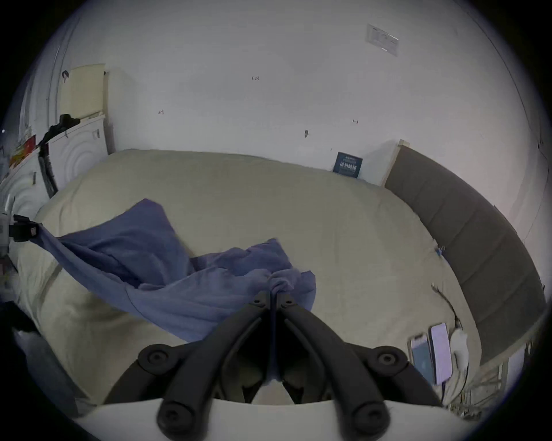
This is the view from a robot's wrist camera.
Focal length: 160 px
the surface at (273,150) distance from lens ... 93.0 cm
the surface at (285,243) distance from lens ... 38.0 cm
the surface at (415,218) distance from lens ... 55.2 cm
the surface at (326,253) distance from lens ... 37.3 cm
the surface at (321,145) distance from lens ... 89.1 cm
